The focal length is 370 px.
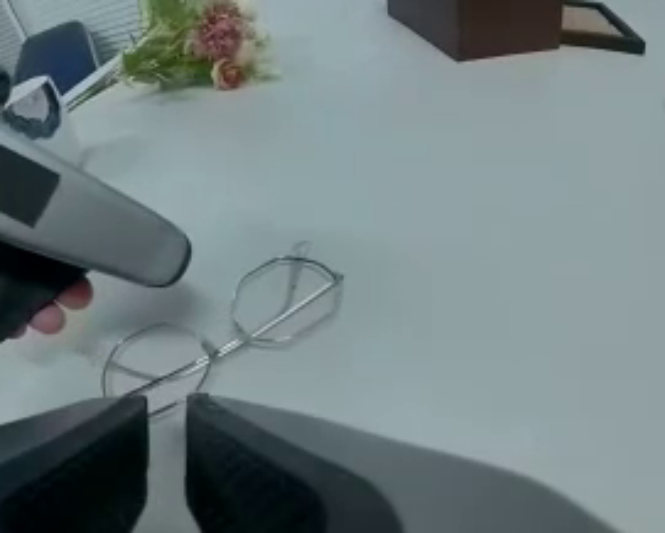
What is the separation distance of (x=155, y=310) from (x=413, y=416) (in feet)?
0.436

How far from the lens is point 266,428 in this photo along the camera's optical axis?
90mm

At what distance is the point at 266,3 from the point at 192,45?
16.12 inches

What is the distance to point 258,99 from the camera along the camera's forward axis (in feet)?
1.125

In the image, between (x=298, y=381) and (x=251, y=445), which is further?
(x=298, y=381)

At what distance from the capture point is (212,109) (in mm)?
339

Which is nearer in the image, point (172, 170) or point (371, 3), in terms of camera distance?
point (172, 170)

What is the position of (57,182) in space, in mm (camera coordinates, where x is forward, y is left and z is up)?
(84, 77, 23)

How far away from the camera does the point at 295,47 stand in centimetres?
43.0

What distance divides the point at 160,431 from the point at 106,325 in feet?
0.234

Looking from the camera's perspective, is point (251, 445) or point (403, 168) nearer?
point (251, 445)

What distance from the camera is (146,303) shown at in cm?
18.8

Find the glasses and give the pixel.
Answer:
(293, 303)

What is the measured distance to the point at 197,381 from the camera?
16.0 cm

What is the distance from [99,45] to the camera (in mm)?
838

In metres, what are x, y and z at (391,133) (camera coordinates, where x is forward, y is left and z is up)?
(0.282, -0.047, 0.096)

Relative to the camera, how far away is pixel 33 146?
0.259ft

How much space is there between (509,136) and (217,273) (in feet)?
0.737
